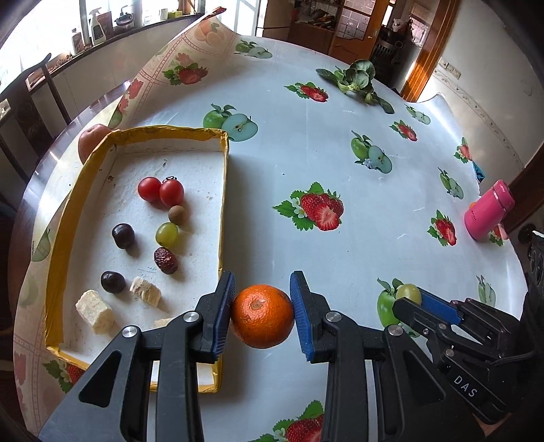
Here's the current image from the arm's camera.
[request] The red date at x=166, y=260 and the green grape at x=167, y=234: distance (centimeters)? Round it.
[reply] approx. 3 centimeters
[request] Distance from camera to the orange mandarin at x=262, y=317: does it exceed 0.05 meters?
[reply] yes
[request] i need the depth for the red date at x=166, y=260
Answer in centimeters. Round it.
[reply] approx. 18 centimeters
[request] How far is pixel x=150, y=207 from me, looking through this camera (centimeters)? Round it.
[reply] approx. 23 centimeters
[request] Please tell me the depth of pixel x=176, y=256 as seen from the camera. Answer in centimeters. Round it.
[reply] approx. 21 centimeters
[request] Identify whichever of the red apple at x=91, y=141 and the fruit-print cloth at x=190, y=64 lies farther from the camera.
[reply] the fruit-print cloth
